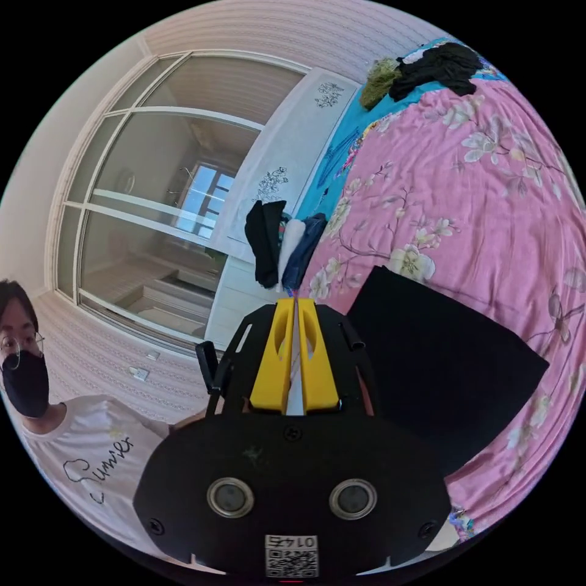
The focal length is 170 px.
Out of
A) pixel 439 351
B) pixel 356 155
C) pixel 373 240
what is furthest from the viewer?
pixel 356 155

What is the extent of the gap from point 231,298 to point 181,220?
71.4 cm

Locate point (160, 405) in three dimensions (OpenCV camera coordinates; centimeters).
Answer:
(-92.1, 73.3, 82.8)

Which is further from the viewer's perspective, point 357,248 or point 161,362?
point 161,362

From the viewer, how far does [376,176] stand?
38.4 centimetres

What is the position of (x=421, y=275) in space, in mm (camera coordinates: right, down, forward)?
(196, -36, 221)

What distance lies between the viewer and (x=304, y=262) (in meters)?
0.673

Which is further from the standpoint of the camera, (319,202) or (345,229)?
(319,202)

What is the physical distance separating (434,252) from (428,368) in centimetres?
17.0

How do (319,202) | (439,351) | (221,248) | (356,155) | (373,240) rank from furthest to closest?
(221,248) → (319,202) → (356,155) → (373,240) → (439,351)

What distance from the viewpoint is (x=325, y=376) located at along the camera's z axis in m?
0.068

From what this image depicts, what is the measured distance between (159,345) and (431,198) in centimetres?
193.3

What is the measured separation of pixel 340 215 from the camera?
537 millimetres

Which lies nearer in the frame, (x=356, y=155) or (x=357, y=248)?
(x=357, y=248)

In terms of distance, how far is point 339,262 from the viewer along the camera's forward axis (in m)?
0.447

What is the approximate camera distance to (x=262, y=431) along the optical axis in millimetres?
44

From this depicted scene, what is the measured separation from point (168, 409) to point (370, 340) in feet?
4.372

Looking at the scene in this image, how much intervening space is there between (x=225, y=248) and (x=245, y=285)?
0.339 meters

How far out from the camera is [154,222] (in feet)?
3.000

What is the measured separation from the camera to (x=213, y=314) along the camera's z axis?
4.426 feet

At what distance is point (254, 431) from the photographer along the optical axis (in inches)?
1.73

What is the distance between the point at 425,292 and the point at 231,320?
140.4 centimetres

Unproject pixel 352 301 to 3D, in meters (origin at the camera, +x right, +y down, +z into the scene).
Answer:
(0.126, 0.005, 0.361)
